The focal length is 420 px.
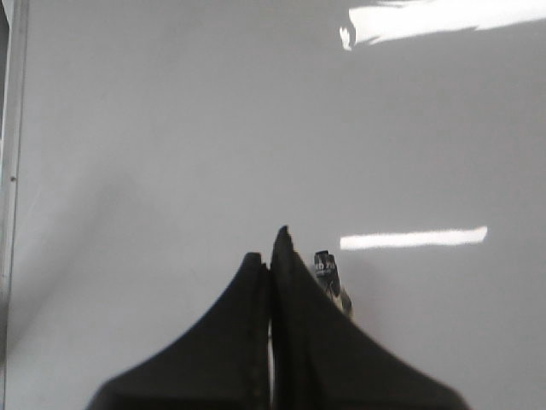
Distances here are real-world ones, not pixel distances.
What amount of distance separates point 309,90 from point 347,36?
0.073 meters

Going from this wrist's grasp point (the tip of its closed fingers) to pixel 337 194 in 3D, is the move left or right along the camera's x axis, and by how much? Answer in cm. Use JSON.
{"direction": "right", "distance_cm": 6.6}

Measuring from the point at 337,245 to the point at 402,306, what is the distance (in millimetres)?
83

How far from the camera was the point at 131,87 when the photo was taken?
18.63 inches

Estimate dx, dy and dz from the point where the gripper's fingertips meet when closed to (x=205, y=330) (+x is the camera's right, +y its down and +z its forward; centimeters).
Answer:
(-1.1, -0.8, -4.3)

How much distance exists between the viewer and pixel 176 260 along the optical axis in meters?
0.437

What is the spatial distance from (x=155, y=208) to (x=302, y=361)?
0.407 m

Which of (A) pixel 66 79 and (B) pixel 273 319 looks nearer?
(B) pixel 273 319

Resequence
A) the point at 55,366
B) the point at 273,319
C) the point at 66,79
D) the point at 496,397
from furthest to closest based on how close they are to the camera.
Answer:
the point at 66,79 → the point at 55,366 → the point at 496,397 → the point at 273,319

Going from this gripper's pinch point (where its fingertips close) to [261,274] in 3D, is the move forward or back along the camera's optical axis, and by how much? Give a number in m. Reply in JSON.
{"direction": "back", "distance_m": 0.019}

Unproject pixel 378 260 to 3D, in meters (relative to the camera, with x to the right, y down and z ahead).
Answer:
(0.104, 0.072, 0.417)

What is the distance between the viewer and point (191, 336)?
2.80 inches

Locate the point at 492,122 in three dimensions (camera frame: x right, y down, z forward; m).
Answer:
(0.222, -0.066, 0.430)

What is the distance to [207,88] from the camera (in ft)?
1.526

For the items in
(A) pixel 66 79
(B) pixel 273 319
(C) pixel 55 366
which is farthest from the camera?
(A) pixel 66 79

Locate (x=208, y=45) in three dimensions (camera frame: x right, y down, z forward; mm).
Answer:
(-73, -159, 473)

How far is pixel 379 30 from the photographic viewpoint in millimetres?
459

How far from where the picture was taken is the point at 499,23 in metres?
0.448

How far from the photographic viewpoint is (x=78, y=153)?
46.8 cm

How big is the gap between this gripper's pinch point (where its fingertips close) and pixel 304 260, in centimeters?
31.2

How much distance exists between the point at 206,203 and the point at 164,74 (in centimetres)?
15.4

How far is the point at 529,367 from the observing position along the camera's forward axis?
0.389 m

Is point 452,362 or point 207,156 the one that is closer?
point 452,362

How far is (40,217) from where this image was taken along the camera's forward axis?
1.509ft

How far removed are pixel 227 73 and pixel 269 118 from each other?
7.1 centimetres

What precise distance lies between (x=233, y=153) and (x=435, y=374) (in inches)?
11.48

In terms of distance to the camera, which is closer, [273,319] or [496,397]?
[273,319]
